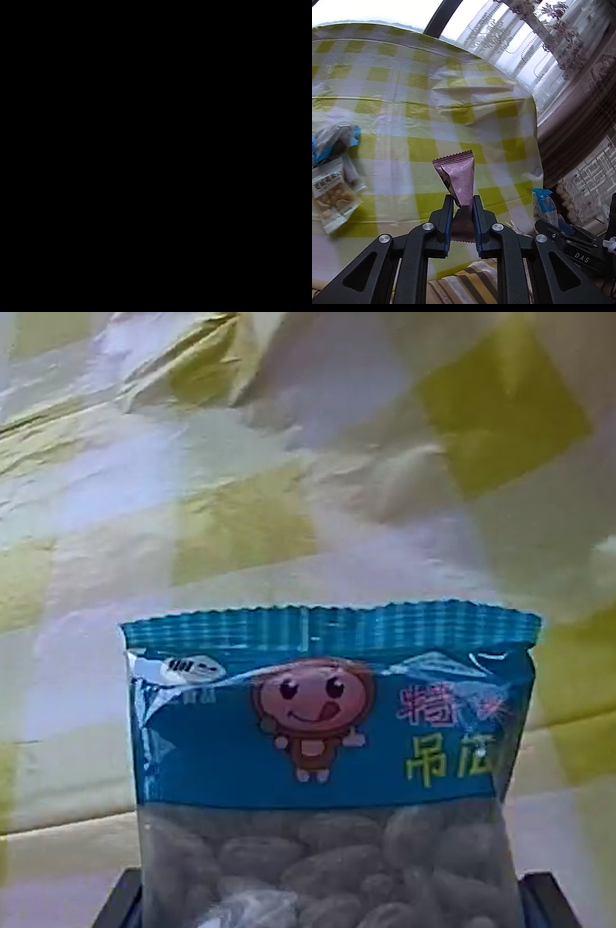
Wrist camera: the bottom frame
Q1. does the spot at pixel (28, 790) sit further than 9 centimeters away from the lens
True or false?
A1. True

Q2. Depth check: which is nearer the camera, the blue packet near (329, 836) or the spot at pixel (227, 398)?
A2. The blue packet near (329, 836)

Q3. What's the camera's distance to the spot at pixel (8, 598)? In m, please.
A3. 0.285 meters

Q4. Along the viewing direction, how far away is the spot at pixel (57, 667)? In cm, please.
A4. 25.1 centimeters

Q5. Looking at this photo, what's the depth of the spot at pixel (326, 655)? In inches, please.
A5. 4.8 inches

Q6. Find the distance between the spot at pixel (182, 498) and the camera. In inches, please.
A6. 11.8 inches

